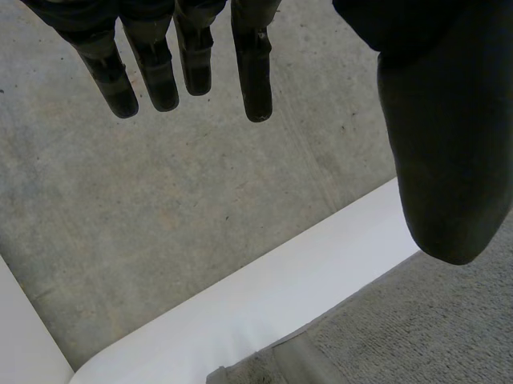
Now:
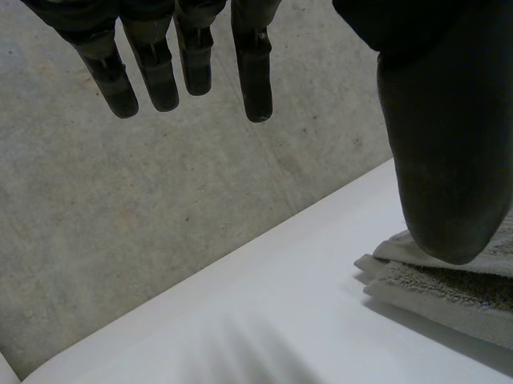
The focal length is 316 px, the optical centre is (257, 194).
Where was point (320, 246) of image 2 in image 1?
[367, 245]
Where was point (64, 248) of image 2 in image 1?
[111, 245]
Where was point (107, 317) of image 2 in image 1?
[152, 313]
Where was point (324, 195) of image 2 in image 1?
[363, 193]
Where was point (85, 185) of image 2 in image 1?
[130, 184]
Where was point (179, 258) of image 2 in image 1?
[219, 256]
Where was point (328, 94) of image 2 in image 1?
[367, 90]
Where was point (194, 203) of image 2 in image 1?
[234, 202]
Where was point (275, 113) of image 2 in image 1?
[312, 110]
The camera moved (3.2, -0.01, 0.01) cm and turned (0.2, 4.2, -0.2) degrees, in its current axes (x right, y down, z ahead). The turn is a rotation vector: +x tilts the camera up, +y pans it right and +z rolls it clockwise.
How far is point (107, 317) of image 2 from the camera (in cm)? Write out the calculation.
Match in image 1: (152, 313)
Lens distortion: small
Corrected for the turn = (152, 313) rotated by (-0.2, -4.2, 0.2) degrees = (125, 317)
Parallax in x = 125 - 107 = 18 px
Pixels from centre = 125 - 257 = -132 px
Depth = (focal length * move right - pixels from centre * move ahead) / parallax = (316 * 3.2 - (-132) * 0.01) / 18 = (1011.2 - (-1.32)) / 18 = 1012.52 / 18 = 56.3 cm
